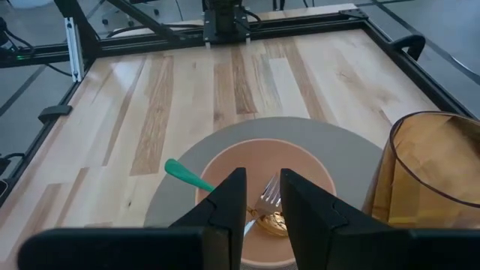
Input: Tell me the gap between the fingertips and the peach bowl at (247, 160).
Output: 199 millimetres
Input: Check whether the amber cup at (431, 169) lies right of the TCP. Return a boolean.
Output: true
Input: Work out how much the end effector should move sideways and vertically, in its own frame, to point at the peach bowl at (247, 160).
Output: left 2 millimetres; down 81 millimetres
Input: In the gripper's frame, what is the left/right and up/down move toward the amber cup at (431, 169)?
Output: right 160 millimetres; down 48 millimetres
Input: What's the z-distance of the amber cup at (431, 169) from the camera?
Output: 216 millimetres
